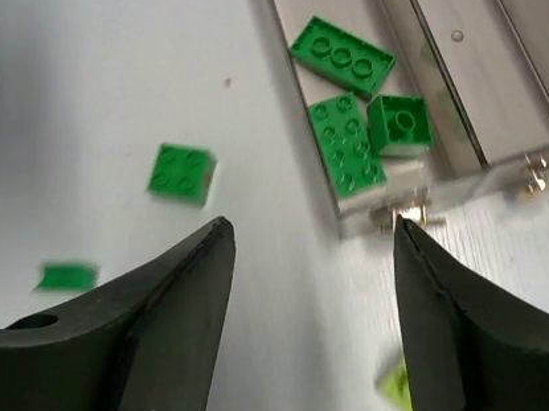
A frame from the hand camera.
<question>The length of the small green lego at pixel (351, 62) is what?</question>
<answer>Roughly 6.4 cm.</answer>
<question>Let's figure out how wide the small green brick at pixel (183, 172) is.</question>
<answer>Around 3.4 cm across.</answer>
